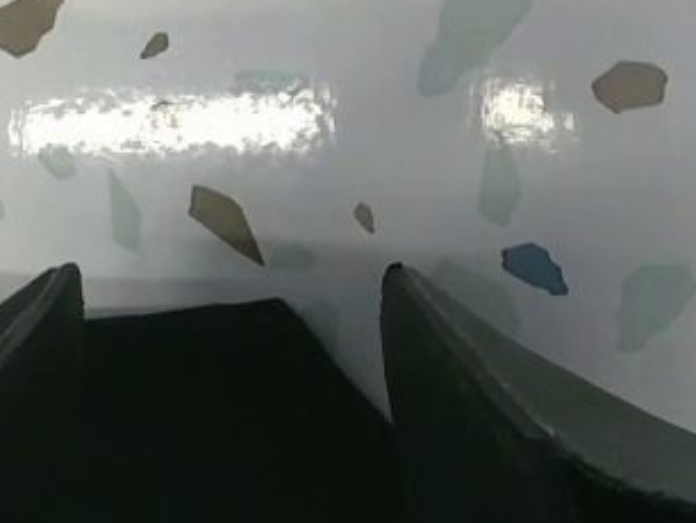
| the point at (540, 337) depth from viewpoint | 0.15 m. |
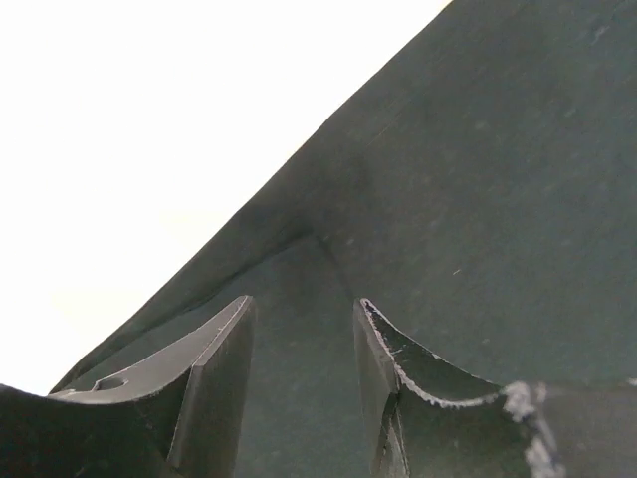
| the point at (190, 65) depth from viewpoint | 0.16 m. |
